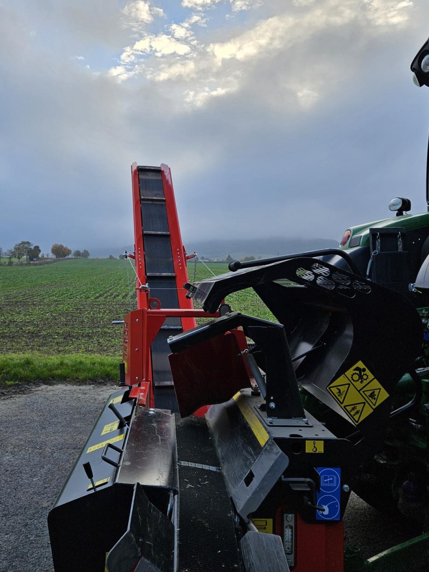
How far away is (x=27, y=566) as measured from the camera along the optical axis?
294 cm

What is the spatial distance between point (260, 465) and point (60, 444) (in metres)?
3.71

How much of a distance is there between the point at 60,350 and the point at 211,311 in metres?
10.0

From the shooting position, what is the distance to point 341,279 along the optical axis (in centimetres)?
202

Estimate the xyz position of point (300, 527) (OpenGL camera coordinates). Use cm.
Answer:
(32, -90, -186)

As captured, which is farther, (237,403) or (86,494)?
(237,403)

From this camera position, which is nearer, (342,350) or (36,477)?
(342,350)

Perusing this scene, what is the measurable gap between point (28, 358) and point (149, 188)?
379 cm

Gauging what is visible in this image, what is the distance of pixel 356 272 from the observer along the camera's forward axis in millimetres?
2336

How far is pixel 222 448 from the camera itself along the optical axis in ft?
7.37

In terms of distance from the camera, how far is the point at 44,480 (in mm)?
4135

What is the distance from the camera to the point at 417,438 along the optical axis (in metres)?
2.48

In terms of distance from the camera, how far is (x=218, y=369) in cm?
236

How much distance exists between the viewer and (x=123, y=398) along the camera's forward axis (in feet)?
8.71

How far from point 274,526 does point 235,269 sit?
109cm

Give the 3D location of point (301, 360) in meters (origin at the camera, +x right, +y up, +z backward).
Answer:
(0.44, -0.38, -2.51)

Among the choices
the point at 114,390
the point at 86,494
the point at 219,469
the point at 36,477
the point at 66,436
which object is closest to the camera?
the point at 86,494

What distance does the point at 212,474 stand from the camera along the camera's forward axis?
80.2 inches

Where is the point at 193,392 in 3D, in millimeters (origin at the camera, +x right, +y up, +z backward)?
(-100, -504, -2327)

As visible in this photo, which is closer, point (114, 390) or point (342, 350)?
point (342, 350)

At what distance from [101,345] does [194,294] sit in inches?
387

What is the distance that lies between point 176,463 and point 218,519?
37 centimetres

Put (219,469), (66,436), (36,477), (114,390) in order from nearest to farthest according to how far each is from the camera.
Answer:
(219,469) < (36,477) < (66,436) < (114,390)
